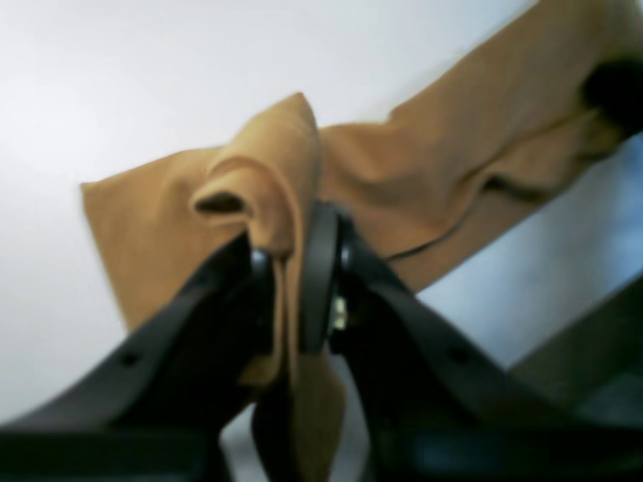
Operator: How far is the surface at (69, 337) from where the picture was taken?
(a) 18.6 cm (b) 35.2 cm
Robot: (a) 18.6 cm
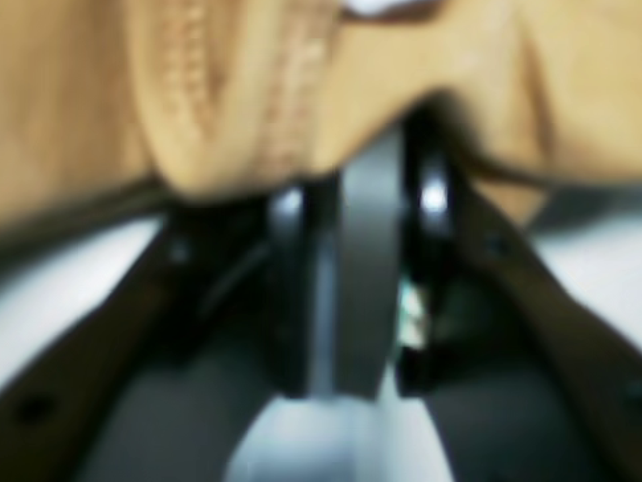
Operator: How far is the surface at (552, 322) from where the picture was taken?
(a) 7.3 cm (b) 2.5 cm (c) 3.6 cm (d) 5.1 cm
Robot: (a) 7.3 cm
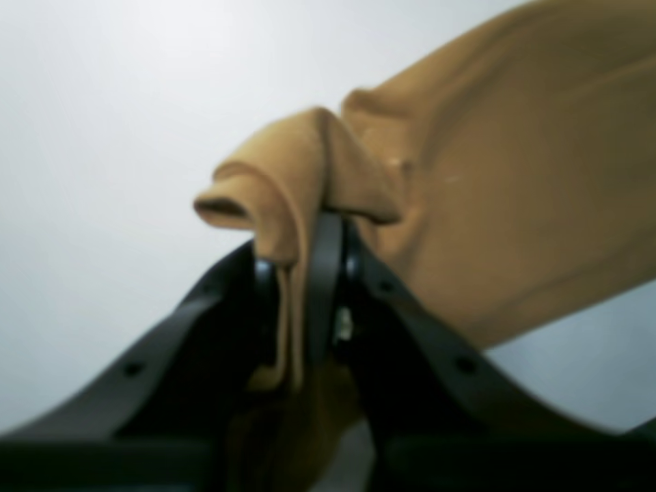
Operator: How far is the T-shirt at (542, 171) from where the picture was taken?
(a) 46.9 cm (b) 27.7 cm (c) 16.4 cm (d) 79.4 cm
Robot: (c) 16.4 cm
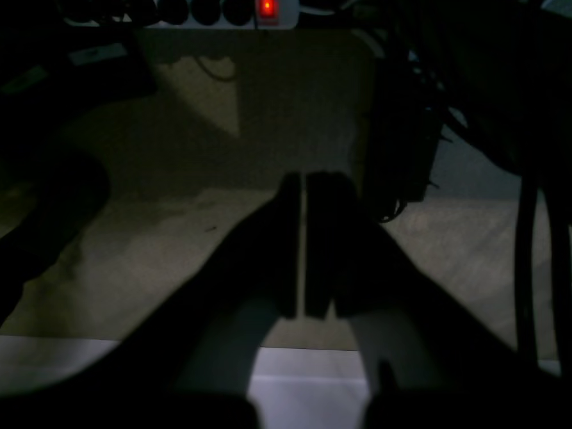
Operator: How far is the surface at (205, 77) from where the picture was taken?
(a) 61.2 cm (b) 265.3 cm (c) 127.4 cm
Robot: (a) 61.2 cm
